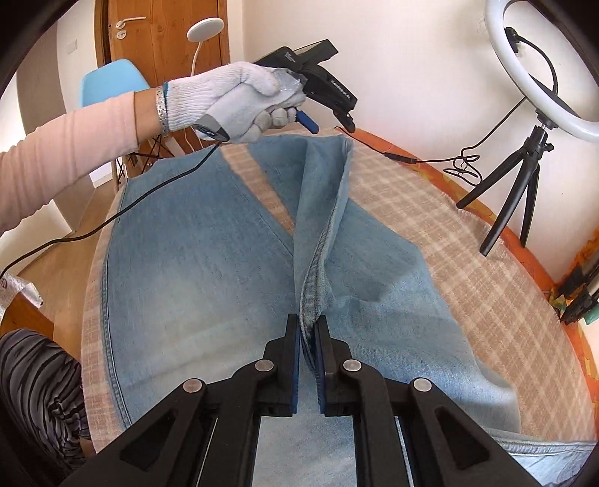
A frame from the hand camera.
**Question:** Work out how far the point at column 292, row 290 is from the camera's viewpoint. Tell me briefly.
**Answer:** About 8 inches from the camera.

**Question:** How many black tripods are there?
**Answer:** There is one black tripod.

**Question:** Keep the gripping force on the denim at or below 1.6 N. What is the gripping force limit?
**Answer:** 1.6 N

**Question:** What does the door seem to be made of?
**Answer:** The door seems to be made of wood.

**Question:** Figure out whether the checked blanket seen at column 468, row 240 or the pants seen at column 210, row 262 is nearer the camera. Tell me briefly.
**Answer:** The pants is the nearer one.

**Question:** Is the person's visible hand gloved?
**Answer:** Yes, the visible hand is wearing a glove.

